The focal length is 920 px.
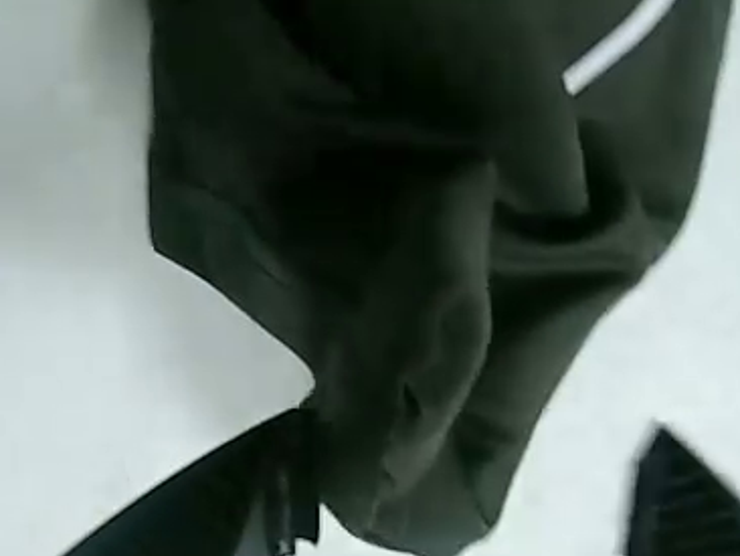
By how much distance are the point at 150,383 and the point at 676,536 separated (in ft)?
0.419

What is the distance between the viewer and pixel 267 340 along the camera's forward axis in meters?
0.206

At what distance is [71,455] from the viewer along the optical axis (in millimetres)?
199

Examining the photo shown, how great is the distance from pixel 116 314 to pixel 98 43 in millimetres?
56

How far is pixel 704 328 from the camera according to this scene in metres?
0.235

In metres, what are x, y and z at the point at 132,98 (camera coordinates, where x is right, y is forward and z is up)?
(-0.049, 0.190, 0.037)

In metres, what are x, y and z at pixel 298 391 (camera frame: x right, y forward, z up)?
(-0.017, 0.210, -0.026)

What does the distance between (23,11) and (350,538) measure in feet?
0.453

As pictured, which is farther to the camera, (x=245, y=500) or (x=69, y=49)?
(x=69, y=49)

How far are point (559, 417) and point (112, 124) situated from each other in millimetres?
127

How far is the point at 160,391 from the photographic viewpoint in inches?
7.94

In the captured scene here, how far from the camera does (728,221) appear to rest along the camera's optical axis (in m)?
0.231

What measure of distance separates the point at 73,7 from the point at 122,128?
25 millimetres

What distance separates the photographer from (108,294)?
0.640ft

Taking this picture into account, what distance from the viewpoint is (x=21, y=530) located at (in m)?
0.199

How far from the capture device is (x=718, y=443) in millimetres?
243

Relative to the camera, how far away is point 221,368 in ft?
0.670

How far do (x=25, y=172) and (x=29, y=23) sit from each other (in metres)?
0.030

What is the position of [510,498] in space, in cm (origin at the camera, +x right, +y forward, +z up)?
(3.5, 23.0, -5.5)
